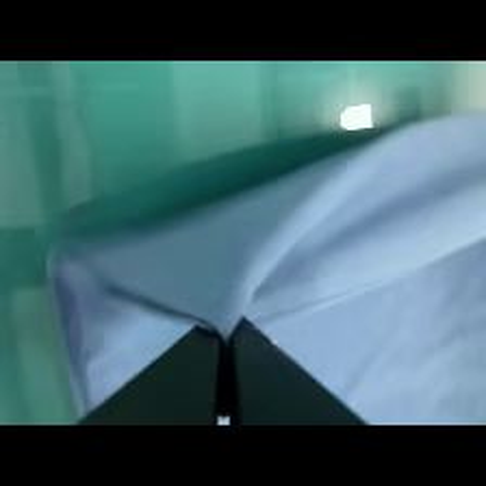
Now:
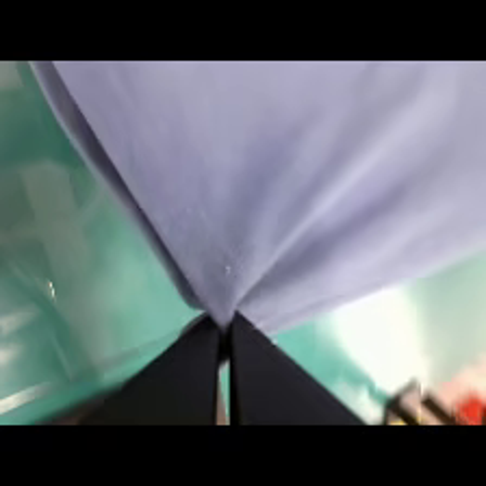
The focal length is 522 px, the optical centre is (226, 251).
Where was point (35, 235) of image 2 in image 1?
out of view
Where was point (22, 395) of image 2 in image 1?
out of view
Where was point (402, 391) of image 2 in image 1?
out of view
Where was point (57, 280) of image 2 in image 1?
out of view
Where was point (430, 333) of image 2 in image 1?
out of view
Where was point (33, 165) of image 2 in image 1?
out of view
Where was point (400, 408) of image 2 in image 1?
out of view
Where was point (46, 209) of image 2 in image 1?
out of view
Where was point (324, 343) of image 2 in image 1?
out of view
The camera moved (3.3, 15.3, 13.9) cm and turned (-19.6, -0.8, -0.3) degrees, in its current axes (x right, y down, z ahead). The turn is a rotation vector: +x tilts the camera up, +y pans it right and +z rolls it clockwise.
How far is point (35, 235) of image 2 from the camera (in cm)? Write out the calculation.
In image 1: out of view, so can't triangulate
Depth by eye ≈ 28.4 cm
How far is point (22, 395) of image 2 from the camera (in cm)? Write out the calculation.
In image 1: out of view, so can't triangulate
Depth by eye ≈ 31.2 cm
